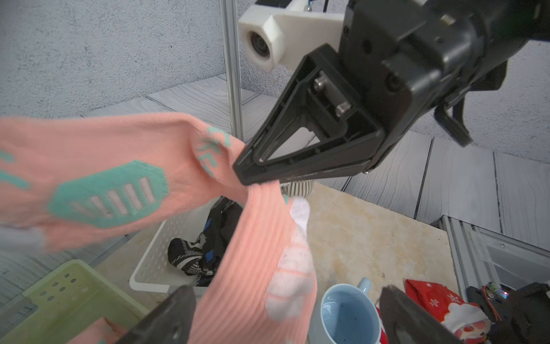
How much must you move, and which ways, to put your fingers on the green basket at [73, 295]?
left 34.8 cm / down 21.3 cm / forward 14.4 cm
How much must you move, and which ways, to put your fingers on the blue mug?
right 10.9 cm / down 26.3 cm / forward 13.3 cm
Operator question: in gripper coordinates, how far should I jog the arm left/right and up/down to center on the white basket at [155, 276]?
left 23.7 cm / down 22.2 cm
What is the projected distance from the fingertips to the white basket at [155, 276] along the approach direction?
18.5 cm
